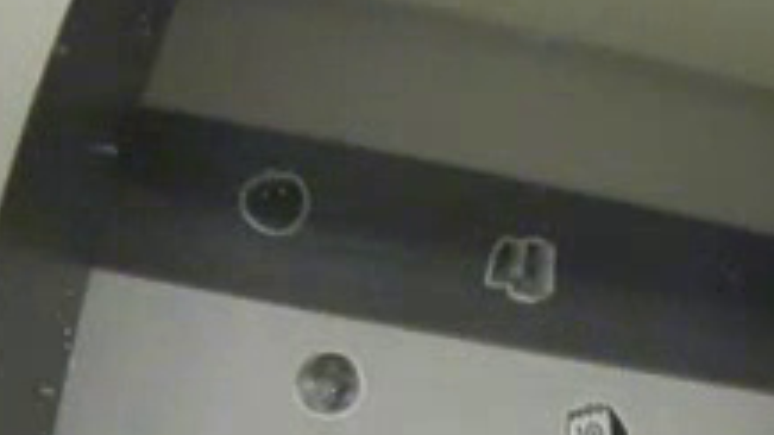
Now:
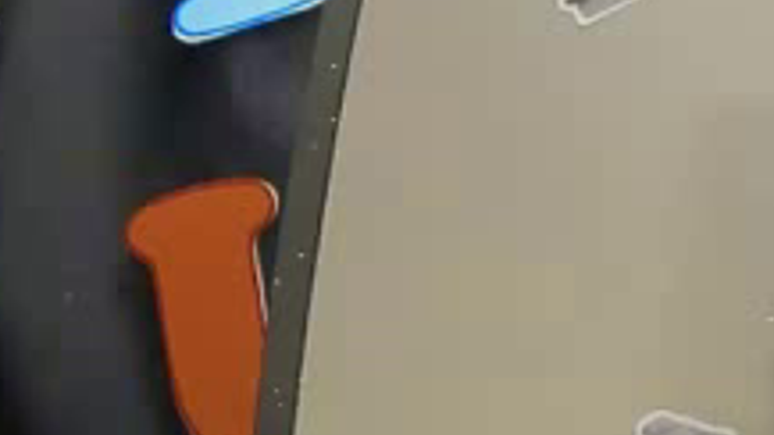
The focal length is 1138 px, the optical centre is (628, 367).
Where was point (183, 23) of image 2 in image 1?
out of view
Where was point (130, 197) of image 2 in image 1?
out of view
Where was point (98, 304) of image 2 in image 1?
out of view
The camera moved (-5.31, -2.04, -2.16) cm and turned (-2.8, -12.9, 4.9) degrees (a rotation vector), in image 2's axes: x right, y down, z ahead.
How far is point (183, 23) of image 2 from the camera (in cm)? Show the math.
Match in image 1: out of view, so can't triangulate
Estimated depth ~ 103.5 cm
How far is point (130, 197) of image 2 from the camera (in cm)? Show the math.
Match in image 1: out of view, so can't triangulate
Estimated depth ~ 100.6 cm
